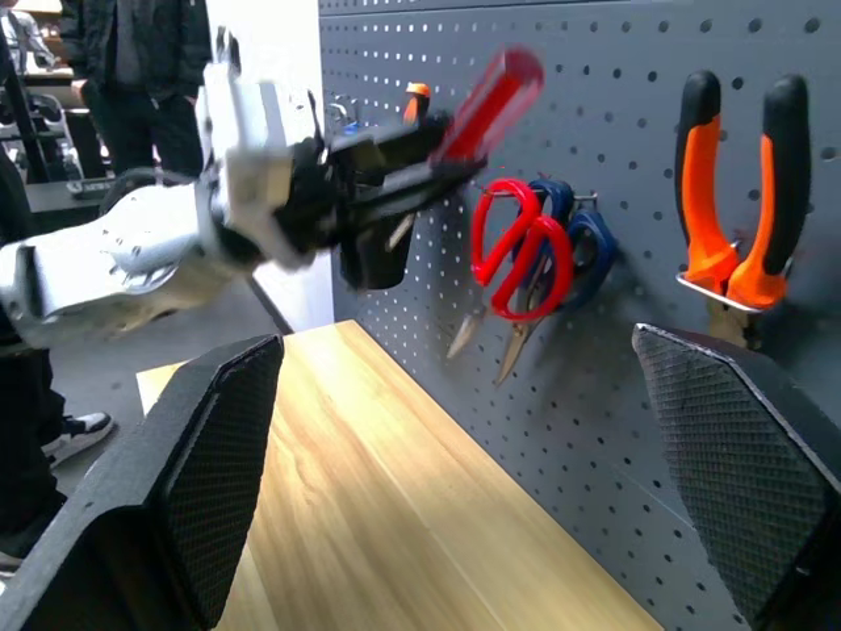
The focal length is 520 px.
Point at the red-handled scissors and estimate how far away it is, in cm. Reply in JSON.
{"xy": [532, 229], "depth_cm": 31.6}
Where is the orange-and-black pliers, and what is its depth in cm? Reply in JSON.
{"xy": [752, 281], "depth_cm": 21.6}
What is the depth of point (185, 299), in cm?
28.6
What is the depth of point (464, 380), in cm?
54.9
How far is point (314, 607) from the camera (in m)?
0.377
